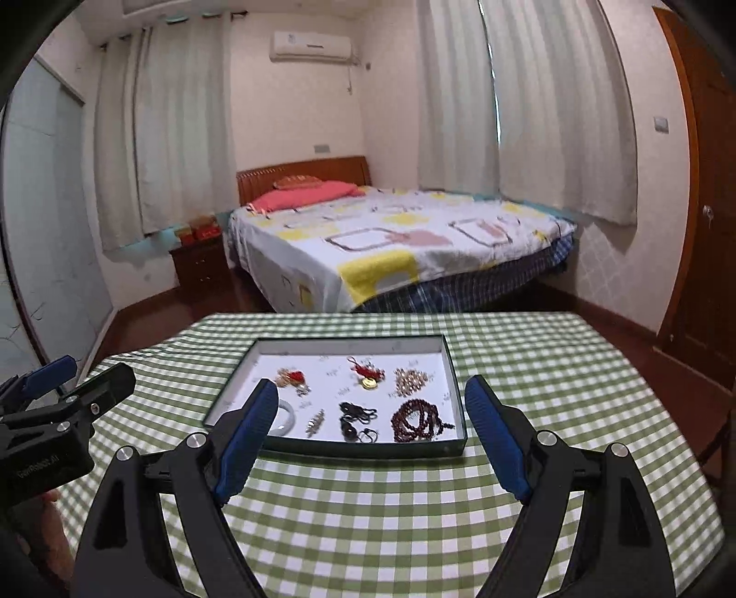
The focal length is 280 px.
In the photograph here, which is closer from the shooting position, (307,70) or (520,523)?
(520,523)

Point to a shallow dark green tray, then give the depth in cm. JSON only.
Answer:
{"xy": [359, 449], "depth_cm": 28.1}

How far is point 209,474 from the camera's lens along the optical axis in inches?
2.50

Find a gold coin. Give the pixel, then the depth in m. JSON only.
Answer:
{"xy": [370, 384], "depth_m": 0.400}

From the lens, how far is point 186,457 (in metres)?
0.06

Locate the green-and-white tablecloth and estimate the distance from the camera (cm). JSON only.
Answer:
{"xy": [368, 515], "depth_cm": 22.9}

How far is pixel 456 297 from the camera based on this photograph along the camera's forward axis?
0.87m

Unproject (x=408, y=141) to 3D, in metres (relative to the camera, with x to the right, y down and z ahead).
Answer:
(0.334, -1.502, 2.208)

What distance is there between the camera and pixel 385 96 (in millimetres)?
2189

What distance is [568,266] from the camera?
55.33 inches

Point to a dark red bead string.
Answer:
(417, 420)

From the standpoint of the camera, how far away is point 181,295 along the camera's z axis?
2.17m

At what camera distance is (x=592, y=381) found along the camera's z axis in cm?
34.1

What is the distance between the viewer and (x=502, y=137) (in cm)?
143.0

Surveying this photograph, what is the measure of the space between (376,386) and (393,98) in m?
2.72

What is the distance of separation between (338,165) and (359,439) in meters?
2.84

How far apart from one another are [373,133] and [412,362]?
2834 millimetres

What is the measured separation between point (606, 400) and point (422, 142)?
7.226ft

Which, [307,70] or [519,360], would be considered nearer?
[519,360]

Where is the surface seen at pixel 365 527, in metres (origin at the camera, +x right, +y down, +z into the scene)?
(-0.005, 0.214, 0.216)

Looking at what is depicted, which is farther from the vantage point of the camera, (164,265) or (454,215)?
(164,265)

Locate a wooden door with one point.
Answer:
[704,206]
